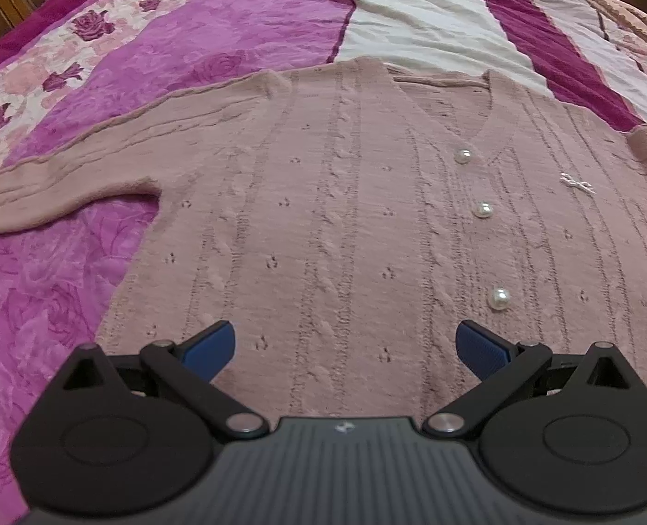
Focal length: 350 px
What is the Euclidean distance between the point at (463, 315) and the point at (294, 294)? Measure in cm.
Around 9.8 centimetres.
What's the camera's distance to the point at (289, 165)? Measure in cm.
Around 25.8 centimetres.
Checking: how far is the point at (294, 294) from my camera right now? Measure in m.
Around 0.199 metres.
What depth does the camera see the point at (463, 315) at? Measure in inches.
Around 7.3 inches.
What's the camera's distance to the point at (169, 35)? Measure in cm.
Around 45.9 centimetres.
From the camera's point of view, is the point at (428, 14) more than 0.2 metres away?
Yes.
